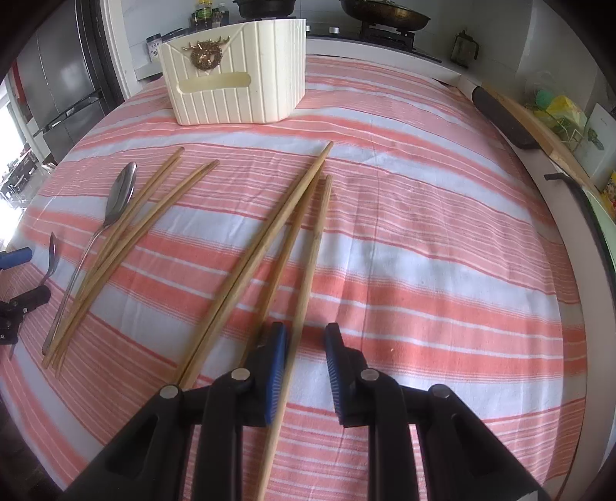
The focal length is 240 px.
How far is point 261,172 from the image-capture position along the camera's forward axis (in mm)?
187

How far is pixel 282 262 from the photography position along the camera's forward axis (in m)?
0.146

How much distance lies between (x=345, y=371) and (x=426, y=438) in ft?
0.129

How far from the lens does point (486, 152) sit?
0.770 ft

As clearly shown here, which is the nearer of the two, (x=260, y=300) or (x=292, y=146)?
(x=260, y=300)

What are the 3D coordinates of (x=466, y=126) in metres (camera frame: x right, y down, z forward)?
(0.268, -0.229, 0.269)

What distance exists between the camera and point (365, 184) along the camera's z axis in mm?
182

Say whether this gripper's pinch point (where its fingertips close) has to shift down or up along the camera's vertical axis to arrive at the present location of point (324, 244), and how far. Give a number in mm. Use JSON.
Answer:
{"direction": "up", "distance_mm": 51}

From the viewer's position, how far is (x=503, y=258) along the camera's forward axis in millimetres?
150

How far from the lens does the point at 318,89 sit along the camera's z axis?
28.7cm

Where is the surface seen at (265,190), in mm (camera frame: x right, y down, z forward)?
(-30, -59, 176)

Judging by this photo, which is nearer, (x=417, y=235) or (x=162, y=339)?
(x=162, y=339)

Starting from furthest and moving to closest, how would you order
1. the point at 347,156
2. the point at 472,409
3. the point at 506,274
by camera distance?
the point at 347,156 > the point at 506,274 > the point at 472,409

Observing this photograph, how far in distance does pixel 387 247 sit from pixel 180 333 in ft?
0.468

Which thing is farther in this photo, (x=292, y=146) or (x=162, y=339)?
(x=292, y=146)

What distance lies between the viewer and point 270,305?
133 mm

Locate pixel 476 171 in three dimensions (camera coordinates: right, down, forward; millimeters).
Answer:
(201, -111, 206)

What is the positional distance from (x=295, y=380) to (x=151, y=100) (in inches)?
21.55

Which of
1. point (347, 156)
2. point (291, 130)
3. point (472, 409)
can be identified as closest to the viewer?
point (472, 409)

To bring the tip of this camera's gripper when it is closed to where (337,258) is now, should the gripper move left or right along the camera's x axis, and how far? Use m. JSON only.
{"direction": "right", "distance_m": 0.020}

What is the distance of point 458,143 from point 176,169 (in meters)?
0.337

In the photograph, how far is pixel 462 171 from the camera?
20.1cm

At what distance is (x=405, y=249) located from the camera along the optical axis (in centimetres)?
15.2

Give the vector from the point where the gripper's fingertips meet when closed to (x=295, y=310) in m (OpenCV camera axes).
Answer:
(-0.006, -0.012, 0.003)

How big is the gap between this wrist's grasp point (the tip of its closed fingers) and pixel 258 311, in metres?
0.029

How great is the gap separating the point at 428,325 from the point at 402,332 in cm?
1.8

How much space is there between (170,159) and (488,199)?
33.1 centimetres
